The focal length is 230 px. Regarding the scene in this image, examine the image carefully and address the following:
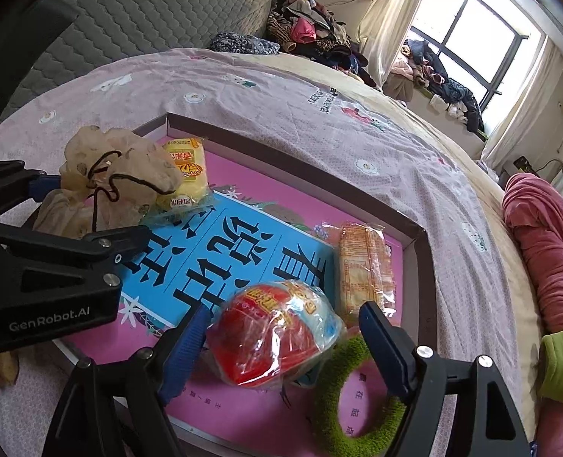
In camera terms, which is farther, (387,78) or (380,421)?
(387,78)

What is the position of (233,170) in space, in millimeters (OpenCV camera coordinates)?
(-48, -58, 222)

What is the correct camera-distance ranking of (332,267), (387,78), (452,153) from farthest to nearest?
1. (387,78)
2. (452,153)
3. (332,267)

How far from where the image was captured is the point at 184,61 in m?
0.439

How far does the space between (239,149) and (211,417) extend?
8.84 inches

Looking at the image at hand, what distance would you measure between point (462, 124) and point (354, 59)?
151.7 cm

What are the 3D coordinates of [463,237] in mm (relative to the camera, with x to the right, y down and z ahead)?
(288, 10, 285)

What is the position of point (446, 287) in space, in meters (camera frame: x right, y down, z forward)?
(0.184, 0.063, 0.205)

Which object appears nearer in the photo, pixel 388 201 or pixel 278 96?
pixel 388 201

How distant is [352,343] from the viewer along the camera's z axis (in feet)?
0.376

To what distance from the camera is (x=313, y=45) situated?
3.914 ft

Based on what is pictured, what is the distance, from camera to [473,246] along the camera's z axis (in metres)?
0.283

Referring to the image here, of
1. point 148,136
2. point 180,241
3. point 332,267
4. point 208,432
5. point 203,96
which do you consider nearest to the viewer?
point 208,432

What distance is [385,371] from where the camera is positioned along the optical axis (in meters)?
0.071

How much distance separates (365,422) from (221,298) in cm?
12.8

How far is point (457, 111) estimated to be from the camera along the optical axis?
1.744 metres

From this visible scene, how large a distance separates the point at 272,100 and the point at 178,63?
1.009 feet

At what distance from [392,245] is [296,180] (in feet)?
0.384

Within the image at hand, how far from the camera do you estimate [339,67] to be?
1329 mm

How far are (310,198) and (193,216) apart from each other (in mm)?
112

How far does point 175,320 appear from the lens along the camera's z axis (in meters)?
0.122

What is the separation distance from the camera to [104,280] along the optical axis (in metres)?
0.070

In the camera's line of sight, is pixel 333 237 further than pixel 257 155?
No
